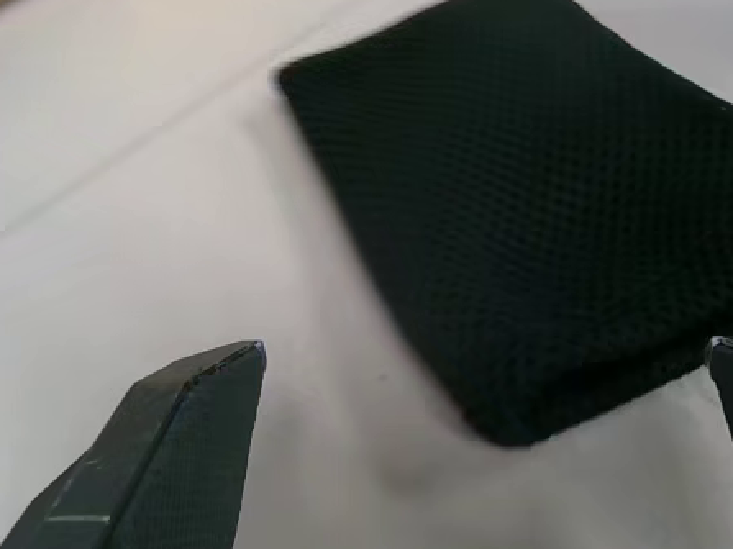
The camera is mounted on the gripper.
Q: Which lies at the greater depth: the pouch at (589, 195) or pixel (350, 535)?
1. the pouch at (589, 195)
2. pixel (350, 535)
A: 1. the pouch at (589, 195)
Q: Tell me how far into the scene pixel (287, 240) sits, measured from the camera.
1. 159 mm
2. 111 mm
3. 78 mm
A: 1. 159 mm
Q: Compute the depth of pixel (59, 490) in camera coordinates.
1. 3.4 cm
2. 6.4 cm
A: 2. 6.4 cm
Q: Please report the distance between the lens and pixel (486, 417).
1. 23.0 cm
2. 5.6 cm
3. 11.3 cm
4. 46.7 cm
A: 3. 11.3 cm
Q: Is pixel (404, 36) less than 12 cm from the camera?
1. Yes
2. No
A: 2. No
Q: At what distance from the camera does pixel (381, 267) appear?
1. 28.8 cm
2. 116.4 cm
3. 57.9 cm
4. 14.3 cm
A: 4. 14.3 cm
